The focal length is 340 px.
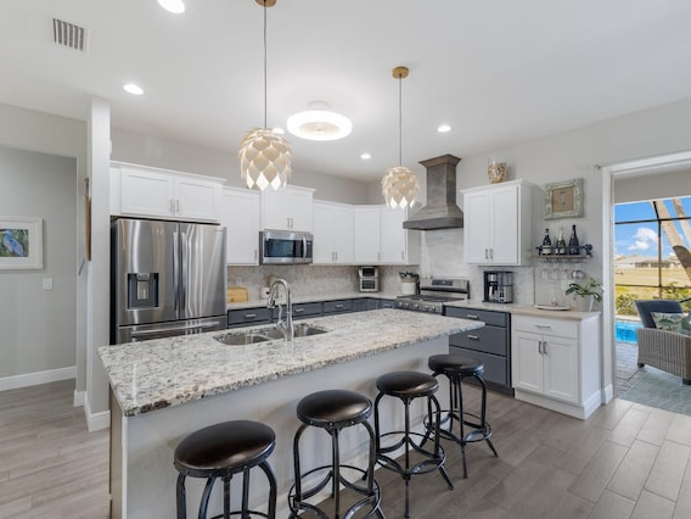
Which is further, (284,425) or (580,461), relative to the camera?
(580,461)

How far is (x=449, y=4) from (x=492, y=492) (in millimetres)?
2905

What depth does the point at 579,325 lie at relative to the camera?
3.11 m

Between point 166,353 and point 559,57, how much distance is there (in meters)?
3.17

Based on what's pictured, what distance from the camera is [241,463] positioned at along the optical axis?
4.26ft

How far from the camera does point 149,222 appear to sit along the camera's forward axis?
10.7 feet

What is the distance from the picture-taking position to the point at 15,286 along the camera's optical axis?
4.06 metres

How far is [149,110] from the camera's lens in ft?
10.9

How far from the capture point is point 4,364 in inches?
157

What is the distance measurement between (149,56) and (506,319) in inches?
154

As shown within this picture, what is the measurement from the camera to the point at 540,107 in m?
3.16

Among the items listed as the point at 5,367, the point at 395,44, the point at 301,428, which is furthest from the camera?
the point at 5,367

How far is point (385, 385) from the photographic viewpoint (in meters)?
2.13

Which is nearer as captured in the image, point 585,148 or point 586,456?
point 586,456

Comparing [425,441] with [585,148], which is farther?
[585,148]

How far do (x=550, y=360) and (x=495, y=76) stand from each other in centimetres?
263

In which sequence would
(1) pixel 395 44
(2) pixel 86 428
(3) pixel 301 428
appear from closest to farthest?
(3) pixel 301 428
(1) pixel 395 44
(2) pixel 86 428

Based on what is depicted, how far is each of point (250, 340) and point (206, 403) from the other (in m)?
0.77

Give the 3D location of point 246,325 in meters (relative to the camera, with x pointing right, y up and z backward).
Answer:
(-1.14, -0.77, -4.03)

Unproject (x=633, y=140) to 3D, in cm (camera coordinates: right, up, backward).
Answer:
(279, 115, -326)

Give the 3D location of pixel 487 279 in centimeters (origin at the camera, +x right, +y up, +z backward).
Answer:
(178, -25, -427)

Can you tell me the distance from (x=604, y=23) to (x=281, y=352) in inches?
107

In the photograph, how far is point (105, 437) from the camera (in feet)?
9.54
